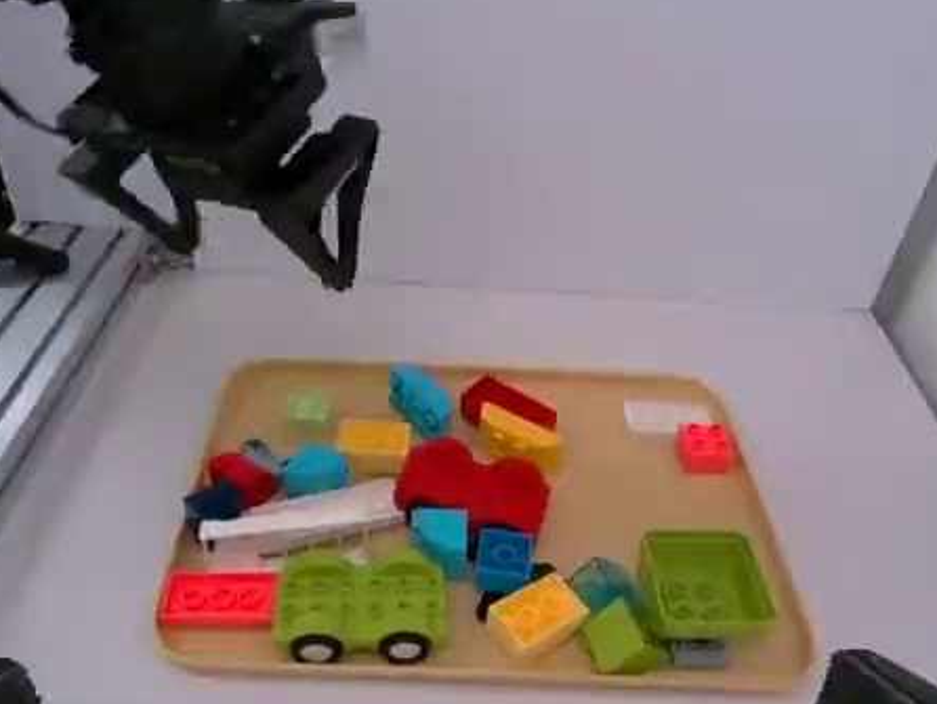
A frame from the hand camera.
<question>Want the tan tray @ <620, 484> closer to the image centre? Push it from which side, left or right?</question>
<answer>right</answer>
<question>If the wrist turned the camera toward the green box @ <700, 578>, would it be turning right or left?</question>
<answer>right</answer>
